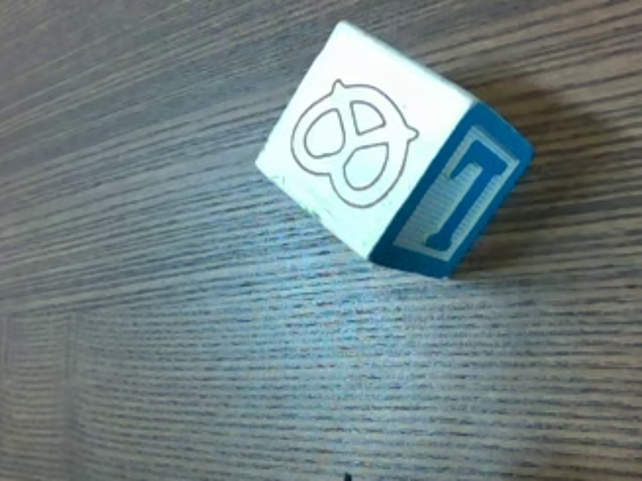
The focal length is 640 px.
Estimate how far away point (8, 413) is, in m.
0.198
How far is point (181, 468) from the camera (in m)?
0.157
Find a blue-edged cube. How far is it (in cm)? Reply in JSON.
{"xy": [391, 158], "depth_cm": 9.7}
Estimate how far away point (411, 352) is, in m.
0.127
